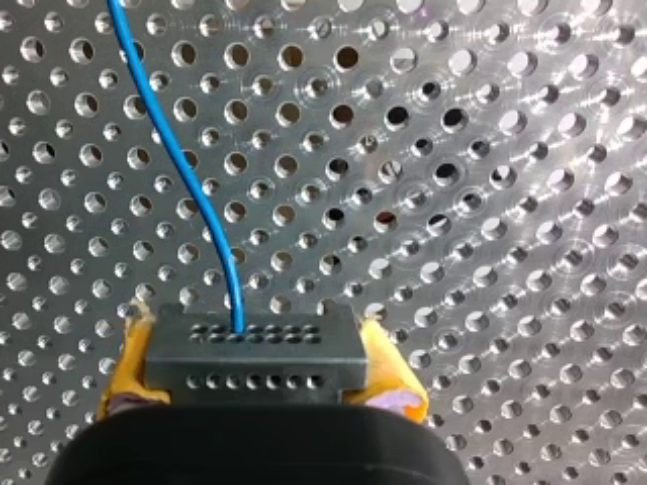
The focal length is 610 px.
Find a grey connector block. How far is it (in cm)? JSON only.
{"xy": [294, 360], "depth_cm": 11.0}
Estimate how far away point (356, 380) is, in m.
0.11
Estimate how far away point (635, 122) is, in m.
0.21
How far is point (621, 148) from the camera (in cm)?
21.7
